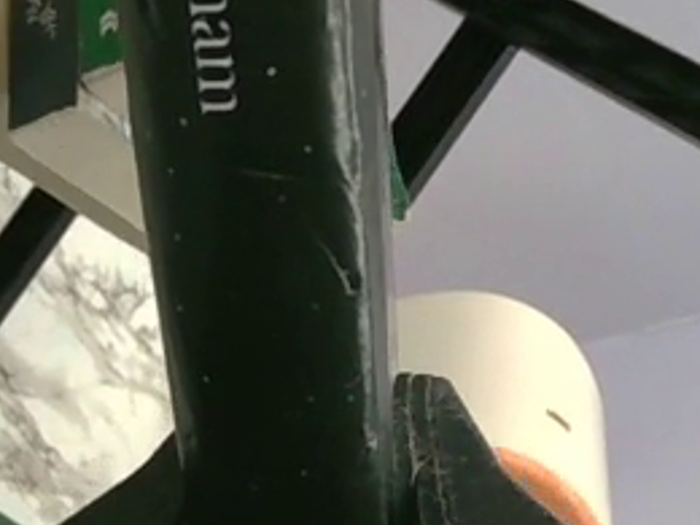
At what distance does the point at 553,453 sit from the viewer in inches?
28.78

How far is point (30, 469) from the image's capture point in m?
0.640

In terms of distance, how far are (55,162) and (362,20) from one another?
0.232 metres

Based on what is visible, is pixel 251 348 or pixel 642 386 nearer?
pixel 251 348

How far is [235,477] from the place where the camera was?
0.298 ft

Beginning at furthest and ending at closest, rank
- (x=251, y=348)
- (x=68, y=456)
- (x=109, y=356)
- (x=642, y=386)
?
(x=642, y=386)
(x=109, y=356)
(x=68, y=456)
(x=251, y=348)

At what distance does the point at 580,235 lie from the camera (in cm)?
93.3

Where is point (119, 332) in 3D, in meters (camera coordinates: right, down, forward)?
(-0.148, 0.045, 0.755)

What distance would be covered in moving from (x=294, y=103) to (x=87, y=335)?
66.2 cm

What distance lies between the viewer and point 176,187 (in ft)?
0.269

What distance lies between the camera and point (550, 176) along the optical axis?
0.876 m

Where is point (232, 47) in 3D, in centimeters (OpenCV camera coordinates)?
(-0.8, -1.4, 7.8)

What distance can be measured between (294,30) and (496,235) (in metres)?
0.862

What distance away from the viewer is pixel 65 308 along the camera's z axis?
0.707 m

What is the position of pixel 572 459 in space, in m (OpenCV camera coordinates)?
(0.143, 0.126, 0.747)

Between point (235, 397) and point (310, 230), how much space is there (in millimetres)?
15

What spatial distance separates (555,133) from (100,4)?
58.9 centimetres

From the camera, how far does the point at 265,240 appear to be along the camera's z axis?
0.272ft

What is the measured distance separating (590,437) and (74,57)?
0.582 meters

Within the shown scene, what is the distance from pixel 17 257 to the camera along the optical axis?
21.73 inches

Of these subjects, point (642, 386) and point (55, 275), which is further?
point (642, 386)

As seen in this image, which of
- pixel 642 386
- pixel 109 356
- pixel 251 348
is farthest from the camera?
pixel 642 386
